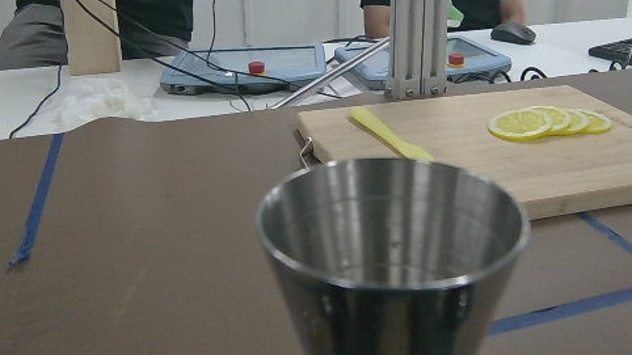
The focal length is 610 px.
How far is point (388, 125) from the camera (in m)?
0.597
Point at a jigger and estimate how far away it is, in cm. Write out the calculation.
Pixel: (407, 322)
Opposite edges: (277, 278), (506, 278)
Span in pixels = 506 − 277 = 229 px
Real span ≈ 6.8 cm
Depth = focal length × real span ÷ span in pixels = 610 × 6.8 ÷ 229 = 18.1 cm
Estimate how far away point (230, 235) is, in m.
0.444
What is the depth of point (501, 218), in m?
0.207
